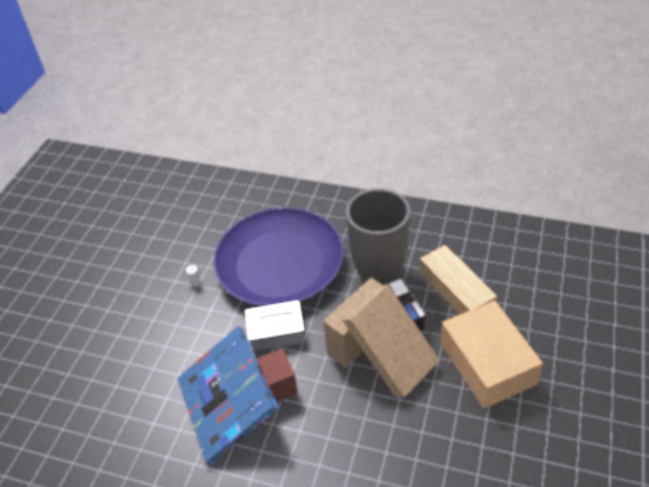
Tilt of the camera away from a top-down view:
42°
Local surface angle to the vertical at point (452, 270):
90°
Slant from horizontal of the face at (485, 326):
0°
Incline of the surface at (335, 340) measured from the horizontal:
89°
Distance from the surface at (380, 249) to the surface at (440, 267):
4.6 inches
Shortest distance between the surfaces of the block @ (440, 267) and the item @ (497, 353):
0.4 inches
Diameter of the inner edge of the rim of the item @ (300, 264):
7.8 inches
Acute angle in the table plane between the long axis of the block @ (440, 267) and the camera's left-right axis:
59°
